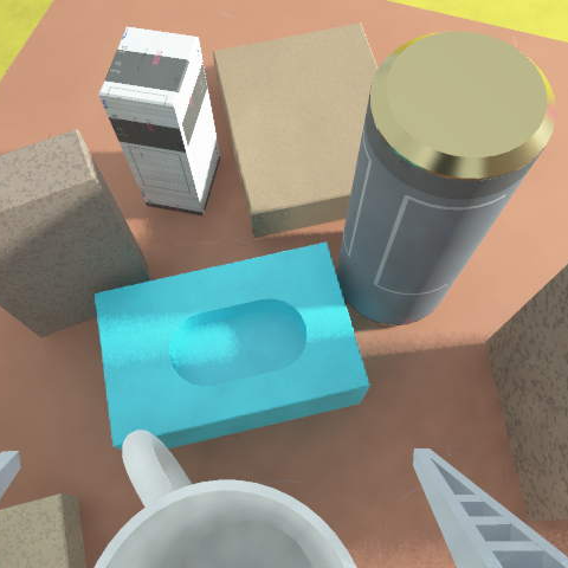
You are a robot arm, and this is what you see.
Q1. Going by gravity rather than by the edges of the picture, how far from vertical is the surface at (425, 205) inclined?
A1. 0°

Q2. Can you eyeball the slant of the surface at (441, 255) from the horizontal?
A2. 90°

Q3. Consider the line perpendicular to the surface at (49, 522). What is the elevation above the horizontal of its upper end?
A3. 90°

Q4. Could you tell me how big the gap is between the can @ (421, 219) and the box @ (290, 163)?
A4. 10 mm

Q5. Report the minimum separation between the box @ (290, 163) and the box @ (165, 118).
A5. 8 mm

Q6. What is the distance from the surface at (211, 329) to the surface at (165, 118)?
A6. 91 mm

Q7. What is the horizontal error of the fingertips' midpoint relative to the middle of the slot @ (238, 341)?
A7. 56 mm

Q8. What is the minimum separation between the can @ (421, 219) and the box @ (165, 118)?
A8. 74 mm

